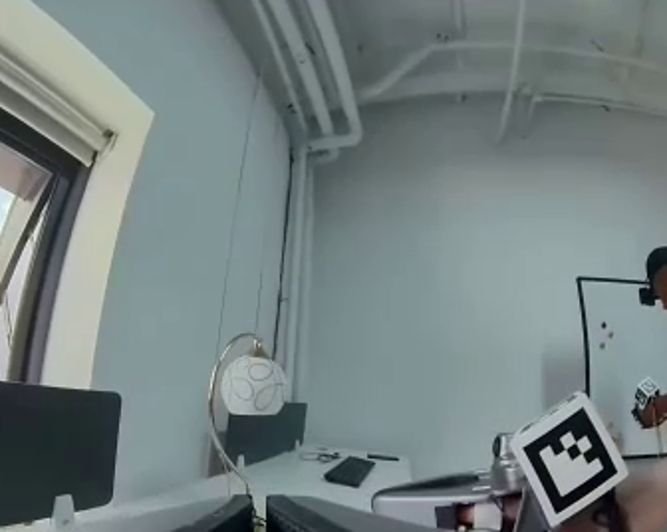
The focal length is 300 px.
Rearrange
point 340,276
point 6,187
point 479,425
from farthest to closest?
point 340,276, point 479,425, point 6,187

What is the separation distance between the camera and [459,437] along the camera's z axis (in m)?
1.482

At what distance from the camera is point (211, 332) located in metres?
0.926

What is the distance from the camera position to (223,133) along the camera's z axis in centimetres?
114.3

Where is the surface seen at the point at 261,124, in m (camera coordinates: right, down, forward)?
(-0.343, -0.755, 1.548)

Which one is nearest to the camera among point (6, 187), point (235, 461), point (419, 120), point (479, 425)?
point (6, 187)

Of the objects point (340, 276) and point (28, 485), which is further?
point (340, 276)

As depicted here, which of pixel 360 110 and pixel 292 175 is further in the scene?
pixel 360 110

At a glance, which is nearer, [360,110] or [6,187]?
[6,187]

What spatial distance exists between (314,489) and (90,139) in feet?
4.124

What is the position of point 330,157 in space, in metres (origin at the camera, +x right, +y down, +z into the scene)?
(-0.005, -0.764, 2.189)

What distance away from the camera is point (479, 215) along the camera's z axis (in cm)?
199.4

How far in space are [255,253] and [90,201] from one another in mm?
748

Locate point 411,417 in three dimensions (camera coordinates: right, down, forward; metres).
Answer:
(0.472, 0.813, 1.545)

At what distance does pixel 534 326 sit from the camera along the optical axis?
5.540 feet

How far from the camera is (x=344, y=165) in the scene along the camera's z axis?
7.474ft

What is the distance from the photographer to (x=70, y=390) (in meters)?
0.338

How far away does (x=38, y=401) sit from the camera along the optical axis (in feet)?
0.915

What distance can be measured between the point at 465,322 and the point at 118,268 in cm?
173.9

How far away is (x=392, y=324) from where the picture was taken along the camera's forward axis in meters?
1.771

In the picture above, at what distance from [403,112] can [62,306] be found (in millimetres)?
2605

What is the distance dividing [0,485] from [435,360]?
1.843 meters

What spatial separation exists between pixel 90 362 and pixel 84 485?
25.3cm
